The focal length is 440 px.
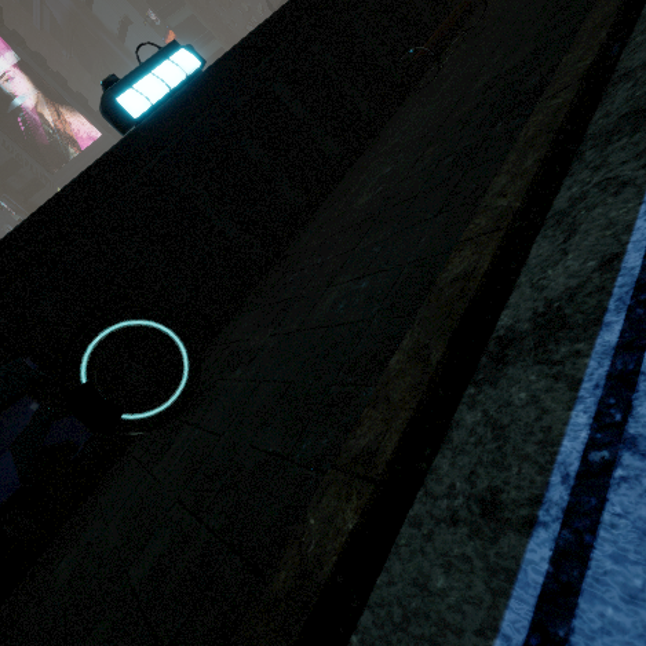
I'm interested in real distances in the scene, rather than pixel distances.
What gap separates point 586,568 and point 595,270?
0.92m

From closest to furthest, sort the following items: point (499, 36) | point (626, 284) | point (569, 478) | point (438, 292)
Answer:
1. point (569, 478)
2. point (626, 284)
3. point (438, 292)
4. point (499, 36)

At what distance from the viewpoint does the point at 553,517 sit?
1.00 meters

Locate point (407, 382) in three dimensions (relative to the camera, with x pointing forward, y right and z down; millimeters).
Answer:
(1691, 320, 224)

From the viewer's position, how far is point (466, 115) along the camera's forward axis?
12.2 feet

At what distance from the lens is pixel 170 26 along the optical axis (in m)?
64.4

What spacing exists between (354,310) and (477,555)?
1633 mm

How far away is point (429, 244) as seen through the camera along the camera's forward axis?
8.08 ft

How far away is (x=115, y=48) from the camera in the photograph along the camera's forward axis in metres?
70.2

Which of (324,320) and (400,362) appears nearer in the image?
(400,362)

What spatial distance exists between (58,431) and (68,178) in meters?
58.1

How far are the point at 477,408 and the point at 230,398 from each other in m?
1.97

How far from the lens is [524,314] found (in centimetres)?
156

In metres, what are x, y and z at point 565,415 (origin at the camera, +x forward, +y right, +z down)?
(1.15, 0.63, 0.24)

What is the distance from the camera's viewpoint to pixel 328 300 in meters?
2.98

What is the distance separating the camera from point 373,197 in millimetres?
3985

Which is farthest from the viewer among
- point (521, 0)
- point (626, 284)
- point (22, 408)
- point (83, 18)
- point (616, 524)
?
point (83, 18)

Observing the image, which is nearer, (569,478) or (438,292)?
(569,478)

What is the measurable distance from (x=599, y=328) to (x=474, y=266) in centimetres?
73

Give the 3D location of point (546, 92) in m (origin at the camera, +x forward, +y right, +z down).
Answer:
(2.72, 1.37, -1.42)

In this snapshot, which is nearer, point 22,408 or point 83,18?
point 22,408

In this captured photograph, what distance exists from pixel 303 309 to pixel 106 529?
2.02 m

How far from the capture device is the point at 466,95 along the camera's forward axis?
415 centimetres
